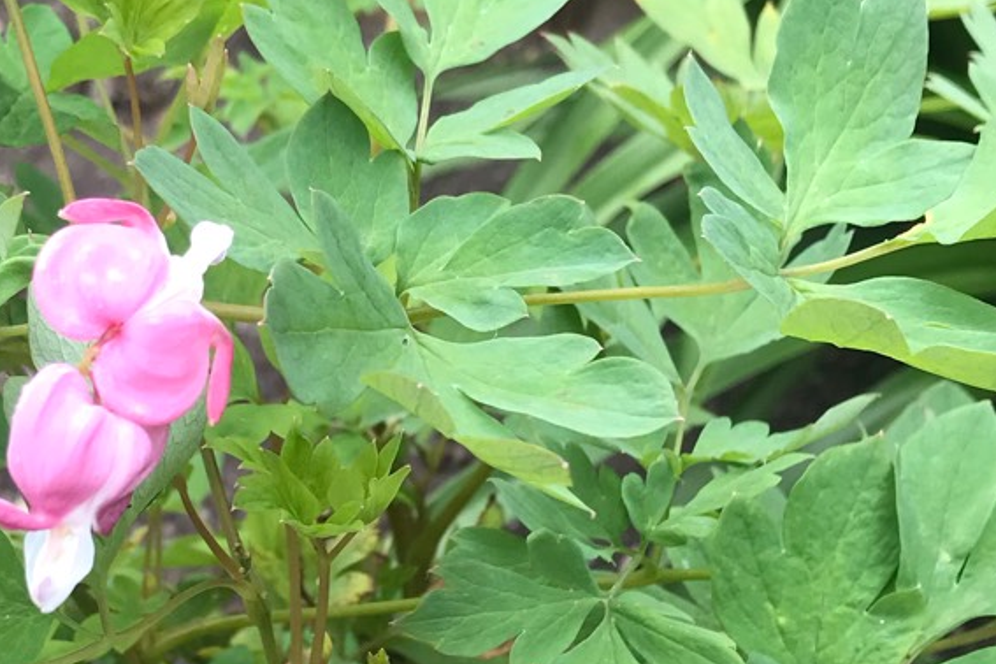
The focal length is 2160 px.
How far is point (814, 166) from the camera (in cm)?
44.8
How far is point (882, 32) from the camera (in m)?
0.44
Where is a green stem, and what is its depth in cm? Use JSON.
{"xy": [726, 281], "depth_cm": 48.0}
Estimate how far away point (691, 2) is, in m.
0.60
